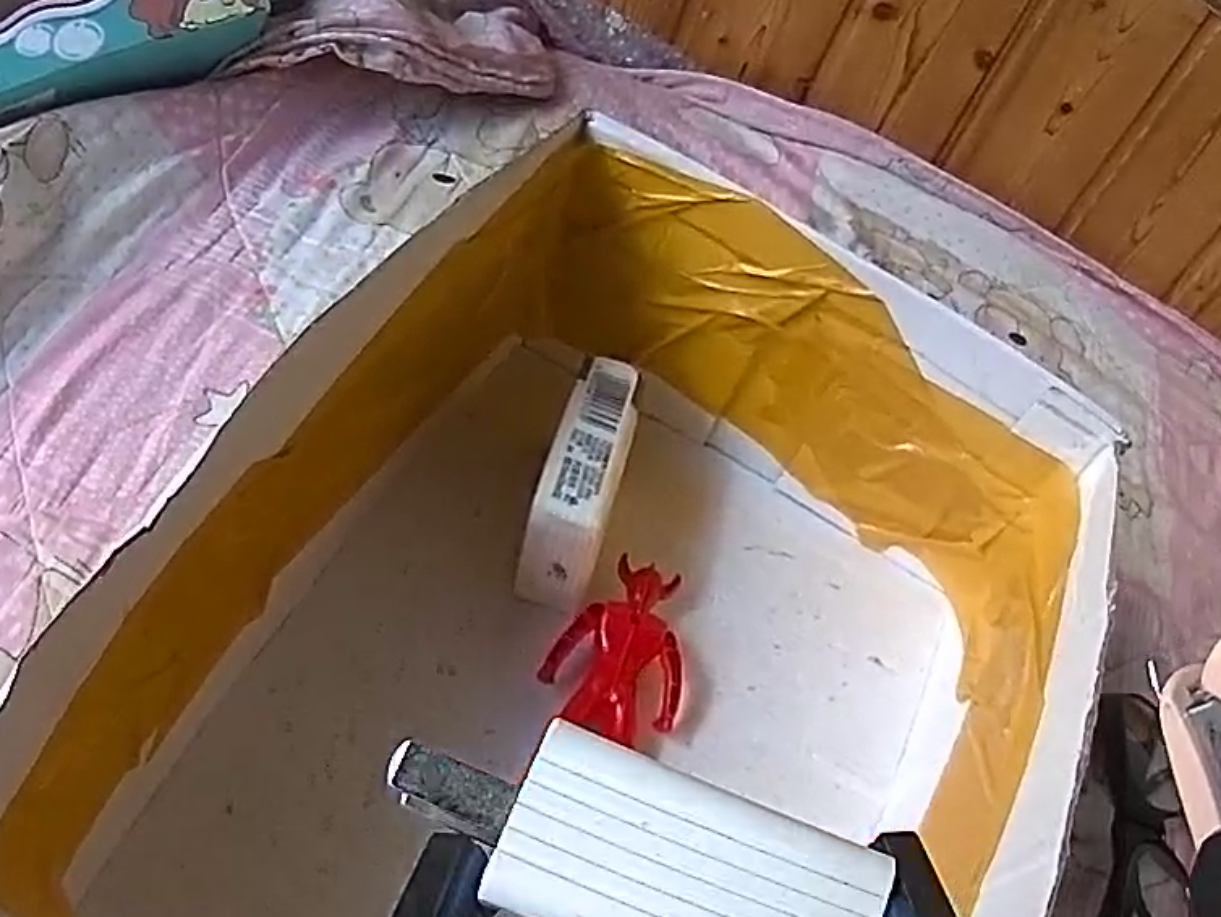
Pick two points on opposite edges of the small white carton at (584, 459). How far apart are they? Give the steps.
Physical size ≈ 9.0 cm
Opposite edges: (544, 605), (613, 360)
Size in pixels = √((613 − 544)² + (605 − 360)²) = 255 px
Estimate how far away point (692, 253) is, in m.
0.34
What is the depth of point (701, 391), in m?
0.40
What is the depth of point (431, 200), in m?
0.45
